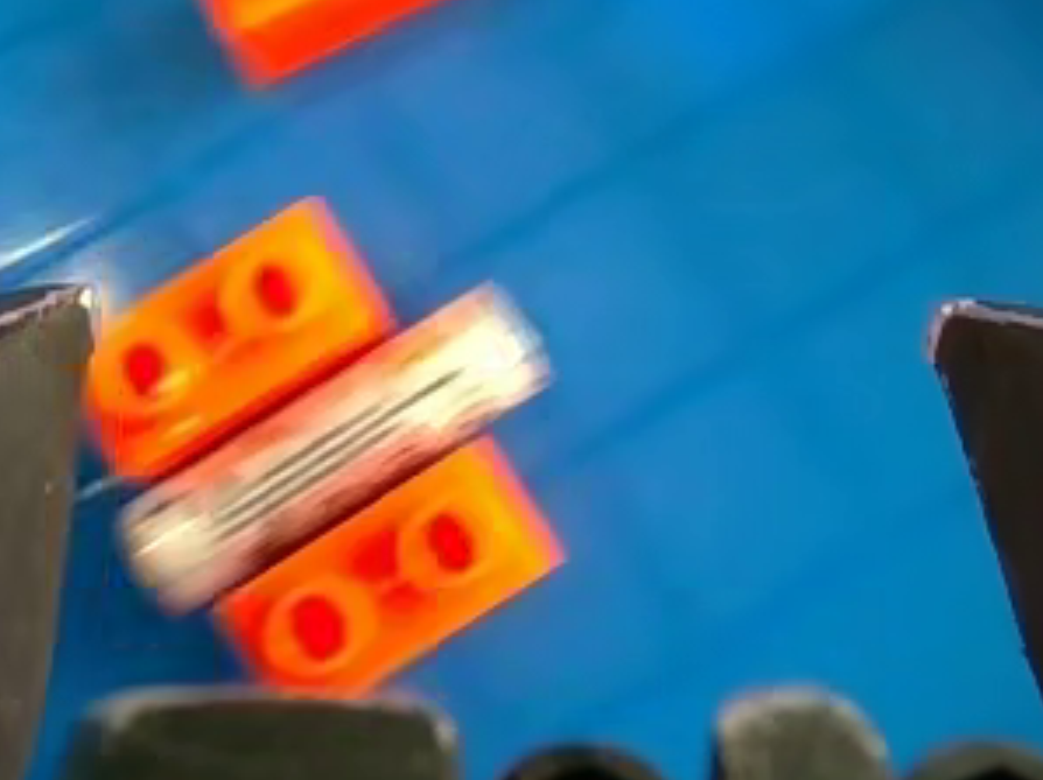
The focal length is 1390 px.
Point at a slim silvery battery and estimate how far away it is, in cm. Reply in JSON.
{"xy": [337, 452], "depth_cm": 14.2}
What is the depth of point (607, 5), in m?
0.165
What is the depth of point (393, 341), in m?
0.146
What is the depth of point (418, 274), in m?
0.159
